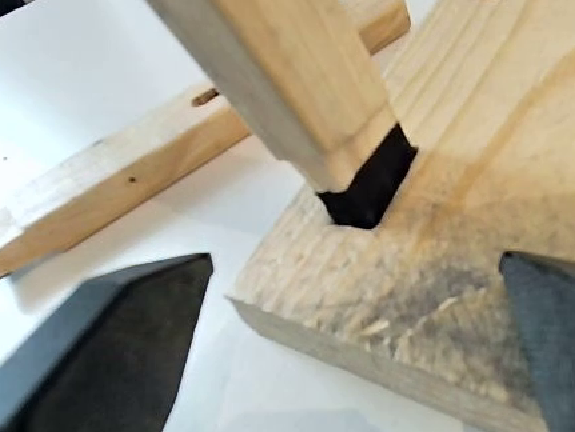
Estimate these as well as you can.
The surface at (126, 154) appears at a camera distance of 0.207 m.
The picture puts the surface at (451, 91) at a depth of 0.147 m.
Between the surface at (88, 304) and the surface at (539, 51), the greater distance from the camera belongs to the surface at (539, 51).
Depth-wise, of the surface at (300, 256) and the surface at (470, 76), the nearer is the surface at (300, 256).
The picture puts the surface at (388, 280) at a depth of 0.104 m.
